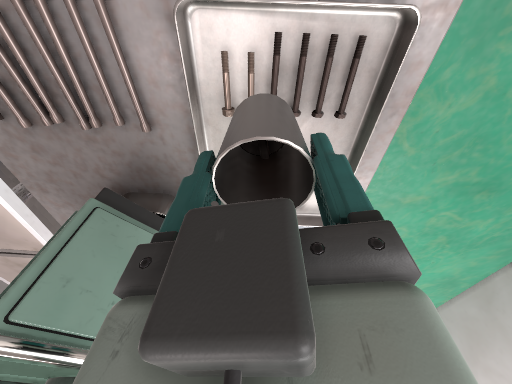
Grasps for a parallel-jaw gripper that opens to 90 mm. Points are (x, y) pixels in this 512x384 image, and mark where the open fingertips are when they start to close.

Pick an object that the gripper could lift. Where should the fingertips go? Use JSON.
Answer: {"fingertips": [[335, 78], [362, 80]]}

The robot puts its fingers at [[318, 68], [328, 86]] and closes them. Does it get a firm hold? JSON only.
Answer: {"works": false, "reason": "slips"}

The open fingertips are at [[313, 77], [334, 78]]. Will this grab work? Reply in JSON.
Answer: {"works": true}

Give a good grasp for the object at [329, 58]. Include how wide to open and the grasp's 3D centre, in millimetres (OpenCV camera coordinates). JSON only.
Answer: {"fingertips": [[310, 77], [336, 79]], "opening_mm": 30, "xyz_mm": [76, -128, 236]}

